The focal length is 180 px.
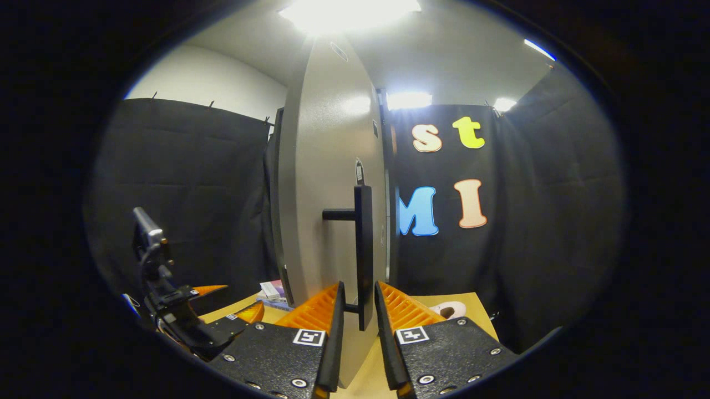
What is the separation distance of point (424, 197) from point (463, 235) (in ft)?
0.99

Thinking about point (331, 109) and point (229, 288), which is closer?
point (331, 109)

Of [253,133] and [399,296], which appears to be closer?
[399,296]

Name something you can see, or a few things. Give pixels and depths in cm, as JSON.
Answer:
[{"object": "black door handle", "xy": [363, 249], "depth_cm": 12.5}]

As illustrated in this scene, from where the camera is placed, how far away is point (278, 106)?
1561 millimetres

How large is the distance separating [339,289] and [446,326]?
0.303 feet

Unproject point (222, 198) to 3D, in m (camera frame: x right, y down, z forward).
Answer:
(-0.807, -0.039, 0.848)

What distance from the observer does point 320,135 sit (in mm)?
142

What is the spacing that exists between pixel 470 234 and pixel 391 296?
0.83 meters

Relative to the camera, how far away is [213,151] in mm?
804

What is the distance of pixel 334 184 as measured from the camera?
6.44 inches

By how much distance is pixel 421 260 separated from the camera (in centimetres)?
80.5

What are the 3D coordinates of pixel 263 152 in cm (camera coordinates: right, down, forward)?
(-73.0, -46.3, 120.8)

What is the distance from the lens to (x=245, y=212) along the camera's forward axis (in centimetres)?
97.5

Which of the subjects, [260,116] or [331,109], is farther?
[260,116]

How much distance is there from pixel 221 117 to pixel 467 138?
1.60 meters

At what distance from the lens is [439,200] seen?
32.22 inches

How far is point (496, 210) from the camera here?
696 mm
